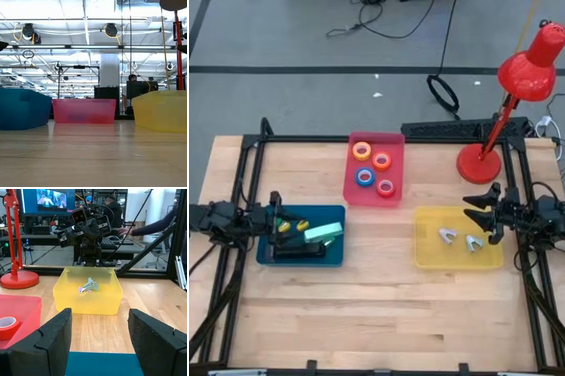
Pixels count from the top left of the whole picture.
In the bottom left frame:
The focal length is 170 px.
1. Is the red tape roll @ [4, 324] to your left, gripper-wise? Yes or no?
Yes.
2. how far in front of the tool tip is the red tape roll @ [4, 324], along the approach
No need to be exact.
22 cm.
